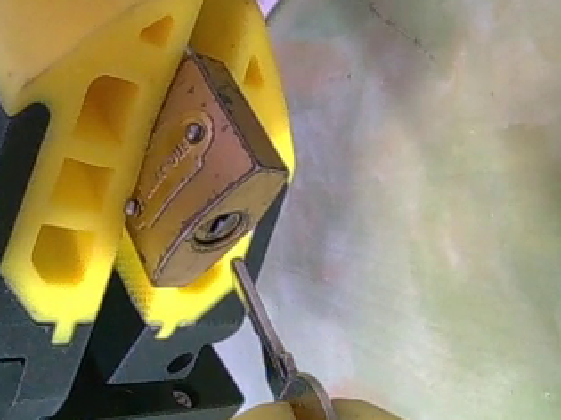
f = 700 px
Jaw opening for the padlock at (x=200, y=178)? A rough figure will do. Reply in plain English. The padlock at (x=200, y=178) is roughly 2 cm across.
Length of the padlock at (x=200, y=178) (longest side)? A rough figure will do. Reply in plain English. At full length, the padlock at (x=200, y=178) measures close to 3 cm.
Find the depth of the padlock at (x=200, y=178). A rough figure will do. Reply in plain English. The camera sees the padlock at (x=200, y=178) at a depth of 11 cm.
